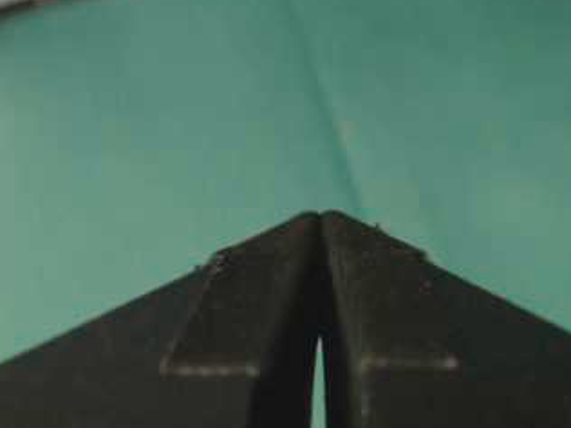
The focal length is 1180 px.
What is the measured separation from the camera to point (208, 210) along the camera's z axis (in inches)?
11.92

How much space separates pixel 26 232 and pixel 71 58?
0.046m

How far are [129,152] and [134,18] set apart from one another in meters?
0.034

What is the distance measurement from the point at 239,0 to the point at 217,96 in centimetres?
2.5

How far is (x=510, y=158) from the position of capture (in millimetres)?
299

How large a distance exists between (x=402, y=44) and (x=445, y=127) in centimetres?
2.4

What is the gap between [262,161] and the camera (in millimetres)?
301

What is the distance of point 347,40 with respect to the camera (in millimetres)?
298

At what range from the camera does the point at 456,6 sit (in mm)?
296

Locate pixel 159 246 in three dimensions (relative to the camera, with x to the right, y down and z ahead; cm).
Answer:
(-3.2, 0.8, 30.4)

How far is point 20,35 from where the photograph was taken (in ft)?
0.983

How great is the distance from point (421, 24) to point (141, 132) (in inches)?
3.02

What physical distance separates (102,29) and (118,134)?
0.027 metres

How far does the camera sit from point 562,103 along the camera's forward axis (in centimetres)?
29.9

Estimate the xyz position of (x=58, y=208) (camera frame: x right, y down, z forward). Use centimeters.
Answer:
(-5.8, -0.1, 30.5)

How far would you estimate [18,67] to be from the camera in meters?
0.300

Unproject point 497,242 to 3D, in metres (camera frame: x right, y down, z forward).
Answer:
(0.054, 0.007, 0.299)

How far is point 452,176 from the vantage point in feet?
0.981
